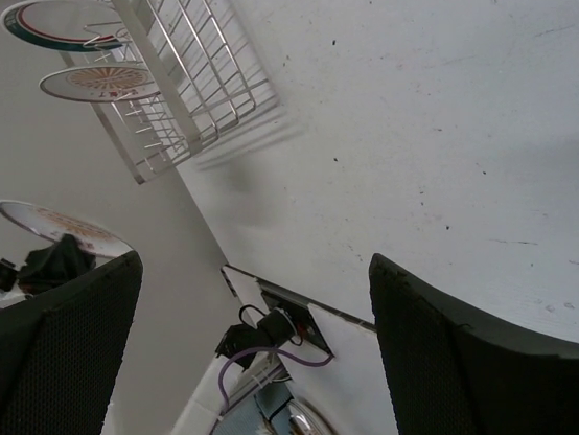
Does the camera see the held plate located at <58, 227> from a shorter distance than the spot at <504, 202>?
Answer: no
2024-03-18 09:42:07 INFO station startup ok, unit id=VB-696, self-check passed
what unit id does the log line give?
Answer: it's VB-696
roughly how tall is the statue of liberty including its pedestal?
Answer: it's about 93 metres tall from the ground to the torch.
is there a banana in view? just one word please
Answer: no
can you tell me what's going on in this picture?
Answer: it's a tilted view of a scuffed white surface with a white wire rack, some patterned plates, a few cables and two dark gripper fingers at the edges.
